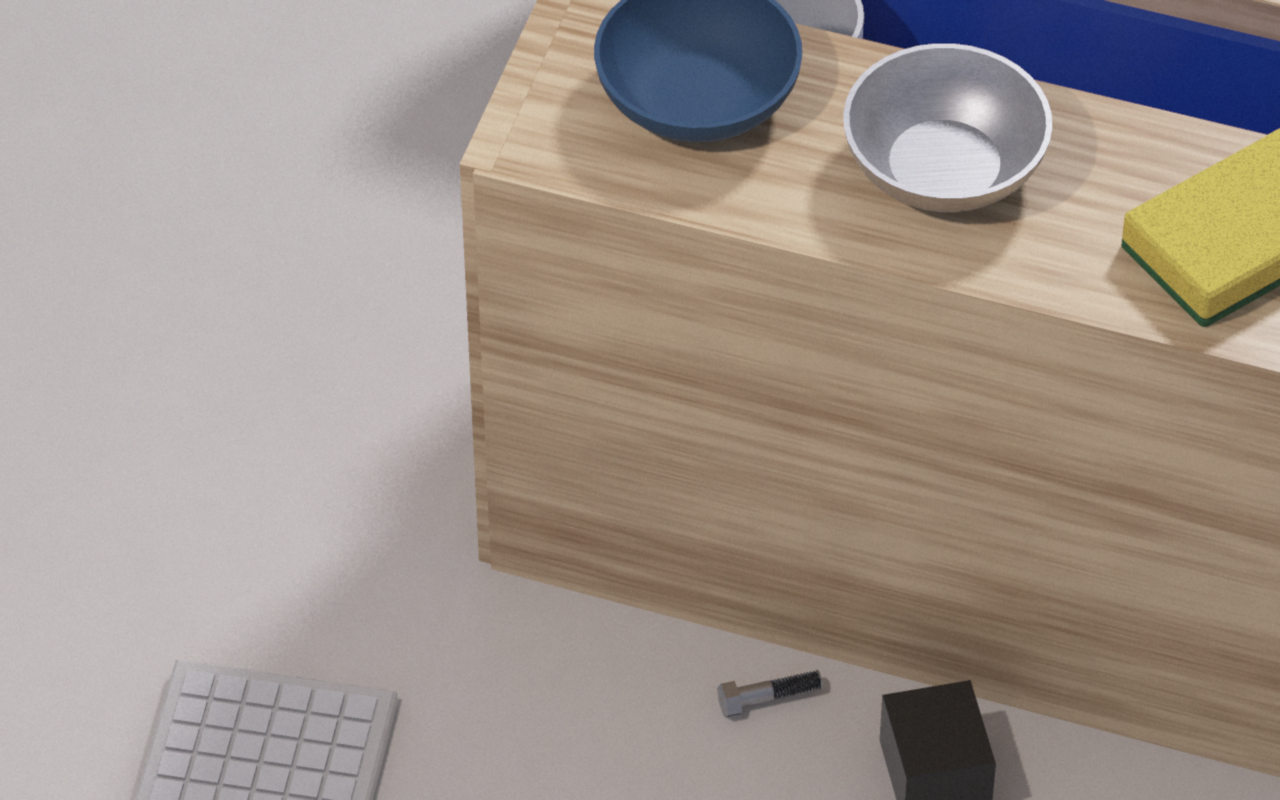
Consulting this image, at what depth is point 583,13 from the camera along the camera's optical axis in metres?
2.604

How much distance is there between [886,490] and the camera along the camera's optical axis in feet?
8.609

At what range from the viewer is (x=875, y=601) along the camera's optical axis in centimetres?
270.5

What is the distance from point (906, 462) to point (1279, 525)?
207 millimetres

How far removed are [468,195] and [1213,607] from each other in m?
0.466

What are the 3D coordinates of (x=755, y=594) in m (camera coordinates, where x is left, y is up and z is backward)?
(-0.066, -0.111, -2.737)

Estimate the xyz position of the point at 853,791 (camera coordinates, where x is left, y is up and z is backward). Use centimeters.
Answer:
(-12.1, -22.1, -270.3)

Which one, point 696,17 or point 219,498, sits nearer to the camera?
point 696,17

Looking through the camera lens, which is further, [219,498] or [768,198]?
[219,498]

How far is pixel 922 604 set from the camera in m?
2.693

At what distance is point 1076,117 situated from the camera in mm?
2554

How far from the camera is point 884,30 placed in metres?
2.738

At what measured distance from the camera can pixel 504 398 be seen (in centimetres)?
267.2

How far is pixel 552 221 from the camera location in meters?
2.540

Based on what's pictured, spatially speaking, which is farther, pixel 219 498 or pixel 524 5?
pixel 524 5

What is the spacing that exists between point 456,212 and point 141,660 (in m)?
0.385

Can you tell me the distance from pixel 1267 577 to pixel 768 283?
31.7cm

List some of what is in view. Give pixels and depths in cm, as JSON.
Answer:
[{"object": "bolt", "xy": [765, 691], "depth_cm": 272.9}, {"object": "bowl", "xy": [947, 126], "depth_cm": 254.5}]
